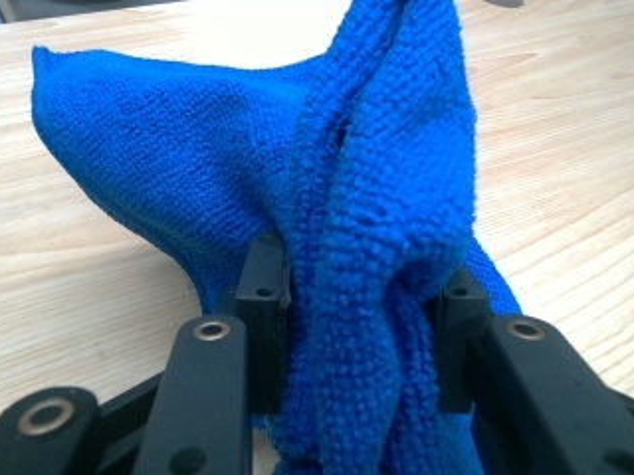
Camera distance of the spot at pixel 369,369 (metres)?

~0.07 m

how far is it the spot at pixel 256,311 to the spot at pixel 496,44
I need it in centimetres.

~39 cm

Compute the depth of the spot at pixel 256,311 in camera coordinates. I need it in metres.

~0.08 m

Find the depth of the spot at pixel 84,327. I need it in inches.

~7 in

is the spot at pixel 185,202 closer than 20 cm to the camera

yes

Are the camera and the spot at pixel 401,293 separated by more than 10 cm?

no

